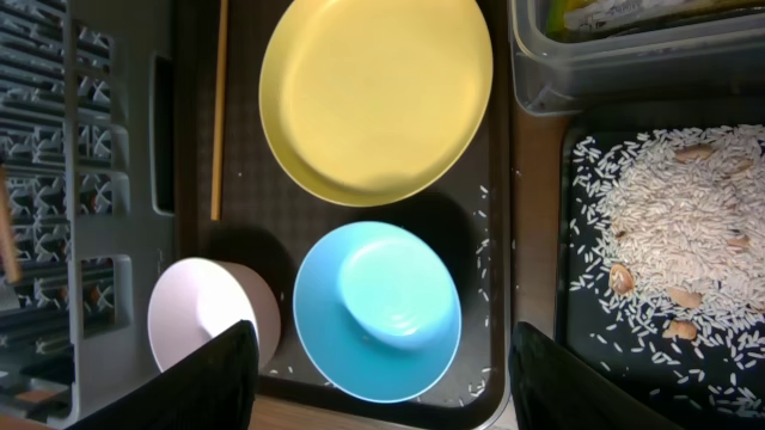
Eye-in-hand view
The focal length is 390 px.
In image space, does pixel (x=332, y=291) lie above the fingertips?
yes
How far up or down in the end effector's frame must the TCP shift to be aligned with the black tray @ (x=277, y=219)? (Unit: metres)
0.074 down
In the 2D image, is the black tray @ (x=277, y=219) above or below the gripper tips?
above
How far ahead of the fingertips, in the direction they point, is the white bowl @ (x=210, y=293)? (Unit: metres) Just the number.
0.213
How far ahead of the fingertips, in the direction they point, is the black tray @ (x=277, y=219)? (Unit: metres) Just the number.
0.232
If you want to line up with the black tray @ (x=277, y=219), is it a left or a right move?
left
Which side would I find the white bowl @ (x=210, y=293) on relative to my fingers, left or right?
left
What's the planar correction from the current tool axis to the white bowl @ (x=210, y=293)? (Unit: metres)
0.152 left and 0.138 down
